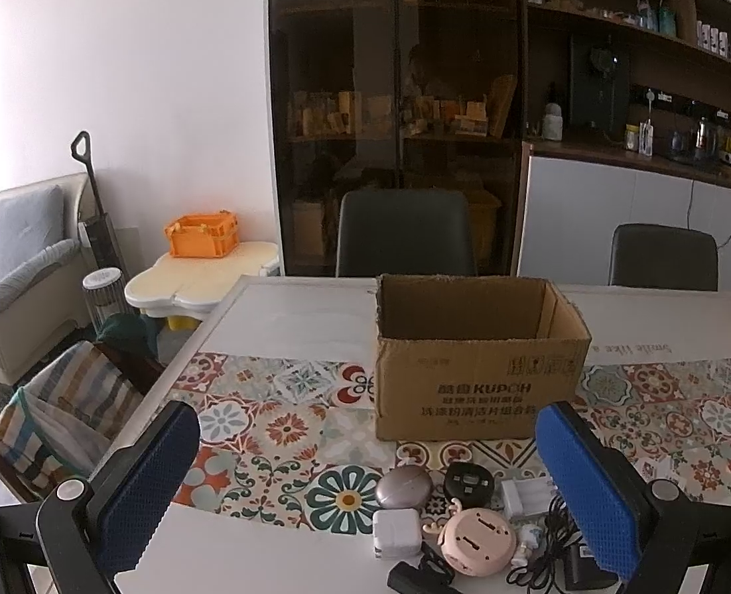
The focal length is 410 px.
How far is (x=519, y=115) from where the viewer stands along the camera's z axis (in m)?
1.163

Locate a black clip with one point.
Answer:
[425,591]

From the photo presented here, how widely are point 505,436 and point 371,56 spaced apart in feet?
3.902

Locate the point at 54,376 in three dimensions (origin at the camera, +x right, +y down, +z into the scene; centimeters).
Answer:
(-44.8, 11.8, 45.4)

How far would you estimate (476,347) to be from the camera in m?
0.386

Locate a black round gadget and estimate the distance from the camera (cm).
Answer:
[471, 482], 37.6 cm

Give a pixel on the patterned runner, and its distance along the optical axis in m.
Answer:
[279,421], 0.499 m

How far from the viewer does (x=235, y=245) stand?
5.771ft

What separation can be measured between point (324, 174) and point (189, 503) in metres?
1.204

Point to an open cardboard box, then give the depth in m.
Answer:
[473,360], 0.394 m

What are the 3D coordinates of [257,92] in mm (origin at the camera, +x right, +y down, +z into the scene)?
(-458, -864, 1531)

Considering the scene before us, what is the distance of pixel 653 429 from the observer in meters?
0.434

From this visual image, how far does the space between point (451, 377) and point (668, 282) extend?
77.7cm

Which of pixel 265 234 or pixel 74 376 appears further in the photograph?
pixel 265 234

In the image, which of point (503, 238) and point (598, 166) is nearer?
point (598, 166)

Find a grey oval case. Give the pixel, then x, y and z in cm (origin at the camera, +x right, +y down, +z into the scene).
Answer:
(403,489), at (3.8, 19.3, 37.6)

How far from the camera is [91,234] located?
1.606m

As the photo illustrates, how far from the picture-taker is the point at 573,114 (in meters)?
1.319

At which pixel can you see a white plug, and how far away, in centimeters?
(398, 533), 32.7 centimeters

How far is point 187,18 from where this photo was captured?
1384mm

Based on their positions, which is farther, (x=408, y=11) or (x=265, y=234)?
(x=265, y=234)

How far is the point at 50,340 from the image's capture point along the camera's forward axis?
5.203 feet

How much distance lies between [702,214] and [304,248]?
4.958 ft
